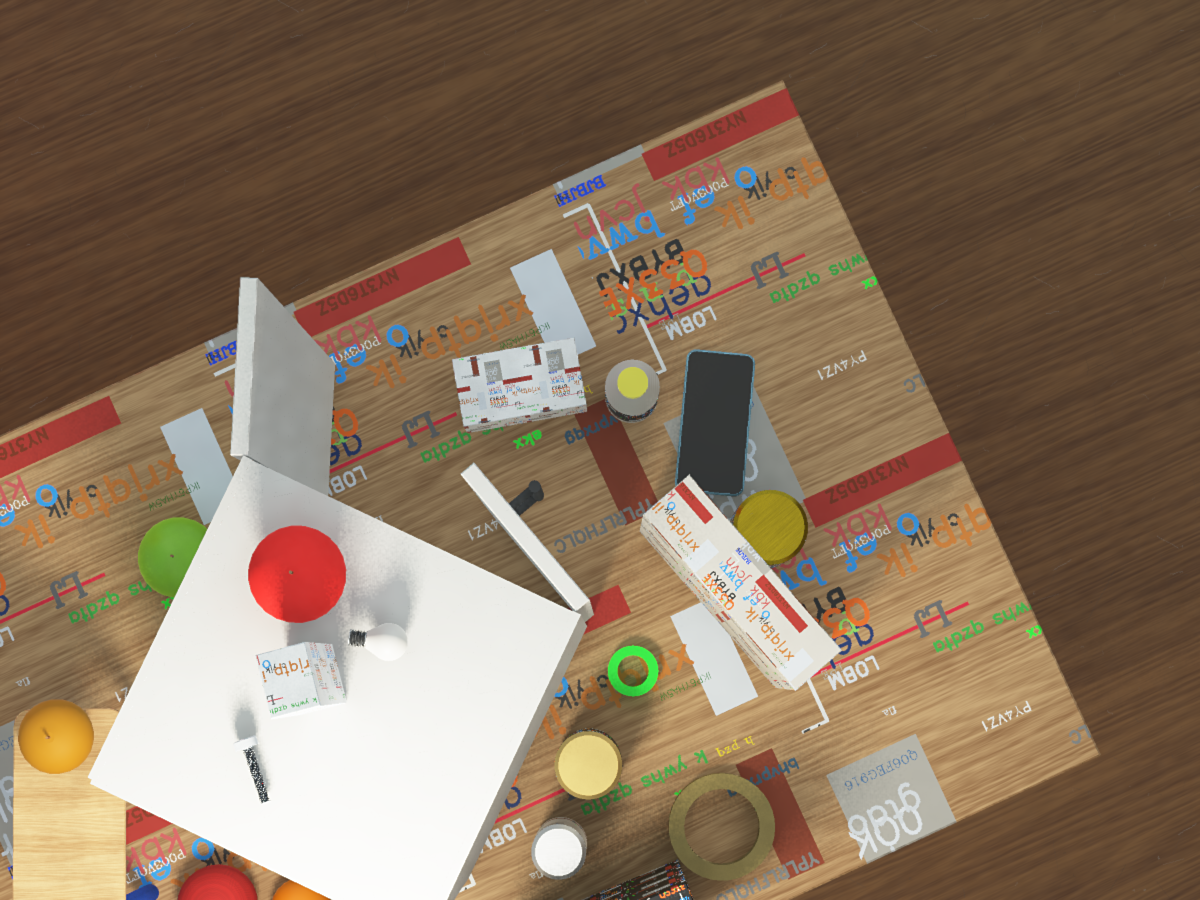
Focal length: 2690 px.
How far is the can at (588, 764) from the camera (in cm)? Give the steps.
True size: about 6.7 cm
Edges: (588, 729), (588, 798)
Apparent size = 798 - 729 = 69 px
Distance from the camera = focal length * true size / apparent size = 2690 * 6.7 / 69 = 261.2 cm
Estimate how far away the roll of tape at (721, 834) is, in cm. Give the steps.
True size: about 10.7 cm
Edges: (721, 773), (721, 880)
Apparent size = 880 - 773 = 107 px
Distance from the camera = focal length * true size / apparent size = 2690 * 10.7 / 107 = 269.0 cm
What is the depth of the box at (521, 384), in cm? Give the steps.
True size: about 12.4 cm
Edges: (458, 396), (580, 374)
Apparent size = sqrt((580 - 458)^2 + (396 - 374)^2) = 124 px
Distance from the camera = focal length * true size / apparent size = 2690 * 12.4 / 124 = 269.0 cm
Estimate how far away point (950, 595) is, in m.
2.744
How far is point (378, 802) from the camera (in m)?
2.119
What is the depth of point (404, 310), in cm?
276.9
